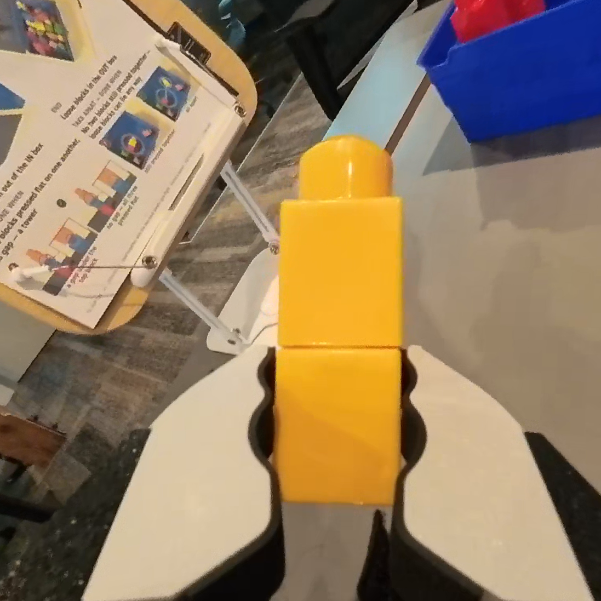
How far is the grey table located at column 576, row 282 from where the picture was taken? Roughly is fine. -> 32 cm.
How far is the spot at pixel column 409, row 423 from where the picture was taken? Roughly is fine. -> 10 cm.
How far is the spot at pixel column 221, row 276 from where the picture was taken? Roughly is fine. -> 234 cm.
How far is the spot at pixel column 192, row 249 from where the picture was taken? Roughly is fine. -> 281 cm.
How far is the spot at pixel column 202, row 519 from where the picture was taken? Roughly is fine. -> 7 cm.
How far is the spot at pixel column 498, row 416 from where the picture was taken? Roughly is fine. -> 9 cm.
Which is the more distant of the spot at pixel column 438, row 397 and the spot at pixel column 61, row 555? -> The spot at pixel column 438, row 397.
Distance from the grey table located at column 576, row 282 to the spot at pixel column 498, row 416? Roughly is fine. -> 28 cm.
